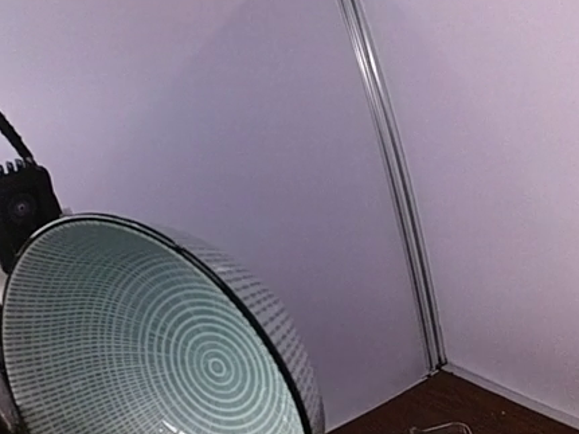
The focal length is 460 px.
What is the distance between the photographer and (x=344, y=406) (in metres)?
0.822

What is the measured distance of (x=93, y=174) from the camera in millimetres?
646

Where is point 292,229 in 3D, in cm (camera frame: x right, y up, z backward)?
(0.5, -2.0, -77.5)

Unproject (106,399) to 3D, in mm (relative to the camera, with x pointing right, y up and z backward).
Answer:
(-64, -64, -142)

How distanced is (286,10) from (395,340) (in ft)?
2.169

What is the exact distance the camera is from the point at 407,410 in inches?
29.40

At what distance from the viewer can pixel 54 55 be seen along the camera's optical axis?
23.97 inches

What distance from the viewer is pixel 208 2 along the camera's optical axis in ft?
2.292

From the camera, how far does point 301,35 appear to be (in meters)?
0.767

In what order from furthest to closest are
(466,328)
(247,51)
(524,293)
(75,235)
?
1. (466,328)
2. (247,51)
3. (524,293)
4. (75,235)

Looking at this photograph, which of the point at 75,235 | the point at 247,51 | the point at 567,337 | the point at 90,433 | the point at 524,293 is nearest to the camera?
the point at 75,235

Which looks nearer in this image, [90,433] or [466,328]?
[90,433]

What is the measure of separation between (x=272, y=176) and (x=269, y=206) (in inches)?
1.94

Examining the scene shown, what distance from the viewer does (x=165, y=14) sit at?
673 millimetres

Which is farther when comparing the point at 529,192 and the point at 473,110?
the point at 473,110

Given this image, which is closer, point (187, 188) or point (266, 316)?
point (266, 316)

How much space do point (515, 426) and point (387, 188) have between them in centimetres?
48.4

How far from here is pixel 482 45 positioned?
576 mm

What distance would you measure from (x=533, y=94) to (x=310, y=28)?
415 millimetres

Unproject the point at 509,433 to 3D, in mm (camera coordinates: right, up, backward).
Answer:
(341, -334, -595)

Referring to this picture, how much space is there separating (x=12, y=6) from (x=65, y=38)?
0.110 m

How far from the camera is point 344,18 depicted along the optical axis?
799 mm

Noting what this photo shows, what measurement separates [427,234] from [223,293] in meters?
0.796
